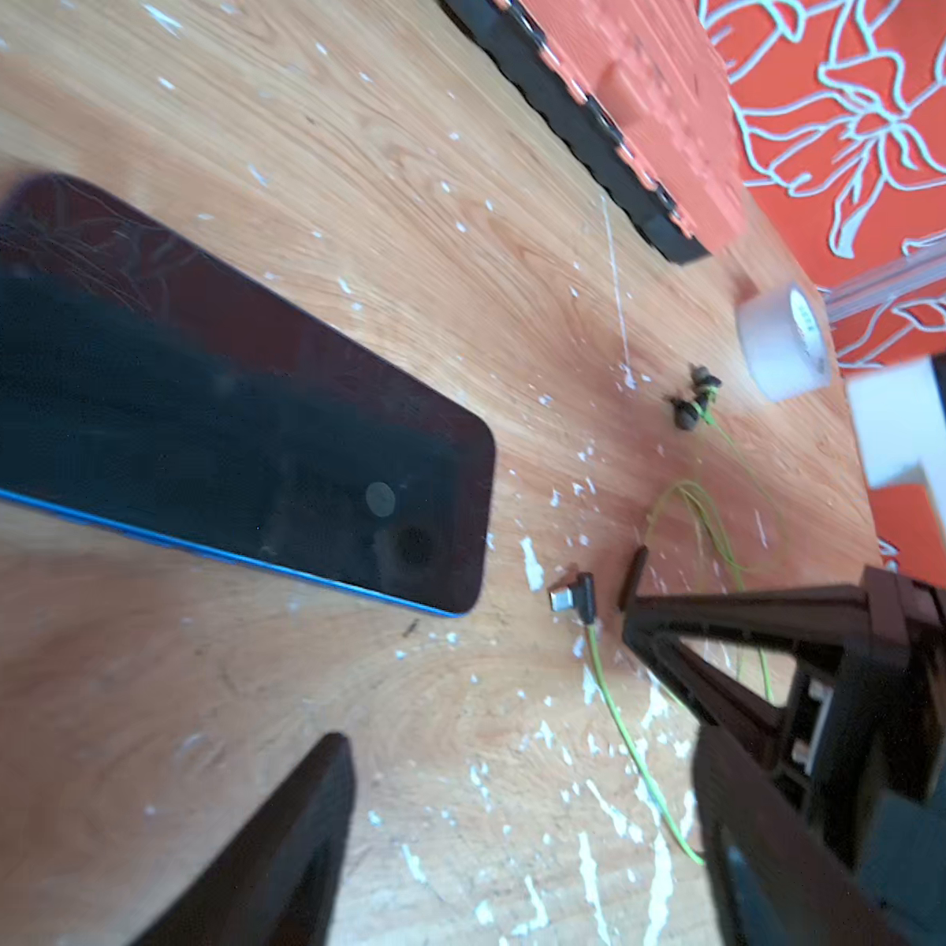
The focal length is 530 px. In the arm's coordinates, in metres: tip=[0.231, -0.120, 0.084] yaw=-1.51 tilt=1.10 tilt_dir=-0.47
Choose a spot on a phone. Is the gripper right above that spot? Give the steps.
Phone: pixel (111, 385)
Going straight down, the gripper lands at: (334, 740)
Error right in the picture: about -0.068 m
Error up in the picture: about 0.072 m
Picture right, in the arm's axes = (cos(yaw), sin(yaw)) = (cos(-1.51), sin(-1.51)) = (0.061, -0.998)
Picture up, in the arm's axes = (-sin(yaw), cos(yaw)) = (0.998, 0.061)
Move = error right * picture right + error up * picture up = -0.068 * (0.061, -0.998) + 0.072 * (0.998, 0.061) = (0.068, 0.072) m
New position = tip + move = (0.231, -0.120) + (0.068, 0.072) = (0.299, -0.048) m
Distance to move = sqrt(0.068^2 + 0.072^2) = 0.099 m
Lined up (within 0.02 m)? 0.099 >= 0.02, so no
